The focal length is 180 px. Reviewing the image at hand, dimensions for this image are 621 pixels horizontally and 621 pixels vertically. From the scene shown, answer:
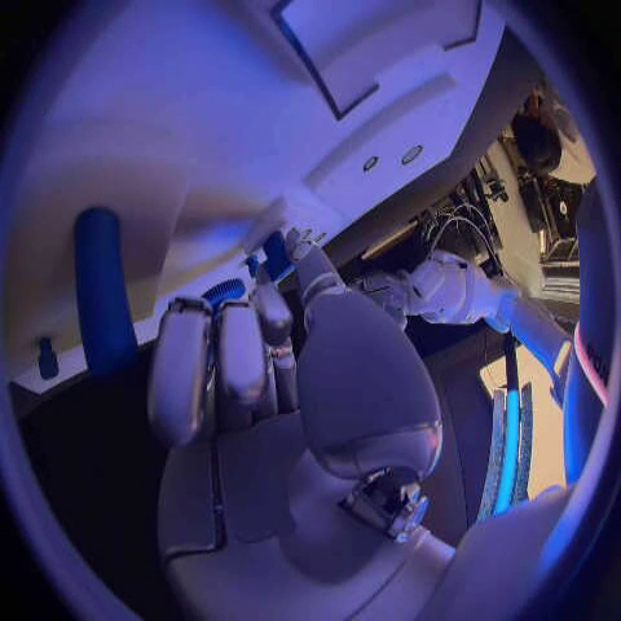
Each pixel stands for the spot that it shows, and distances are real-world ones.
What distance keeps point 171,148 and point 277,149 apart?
0.047 meters

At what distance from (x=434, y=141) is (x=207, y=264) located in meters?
0.216

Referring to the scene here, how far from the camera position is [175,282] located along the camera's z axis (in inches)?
4.47

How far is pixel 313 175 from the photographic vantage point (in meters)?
0.100

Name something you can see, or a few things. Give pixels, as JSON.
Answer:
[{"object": "long blue cylinder", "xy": [102, 291]}]

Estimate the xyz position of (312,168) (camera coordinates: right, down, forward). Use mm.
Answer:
(4, -70, 95)

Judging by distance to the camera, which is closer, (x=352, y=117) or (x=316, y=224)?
(x=352, y=117)

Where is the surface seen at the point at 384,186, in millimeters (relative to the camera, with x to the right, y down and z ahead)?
(84, -105, 158)

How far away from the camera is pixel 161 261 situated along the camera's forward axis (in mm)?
83

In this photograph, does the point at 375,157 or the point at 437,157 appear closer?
the point at 375,157

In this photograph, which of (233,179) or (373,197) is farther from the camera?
(373,197)

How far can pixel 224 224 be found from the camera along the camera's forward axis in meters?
0.097

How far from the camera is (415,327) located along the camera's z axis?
2560mm

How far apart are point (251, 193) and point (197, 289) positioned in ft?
0.346

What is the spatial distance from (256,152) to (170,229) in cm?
5.2

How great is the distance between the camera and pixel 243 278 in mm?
207

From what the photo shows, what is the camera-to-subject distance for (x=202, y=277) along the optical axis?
138 millimetres

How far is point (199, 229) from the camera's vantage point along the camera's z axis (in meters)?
0.085
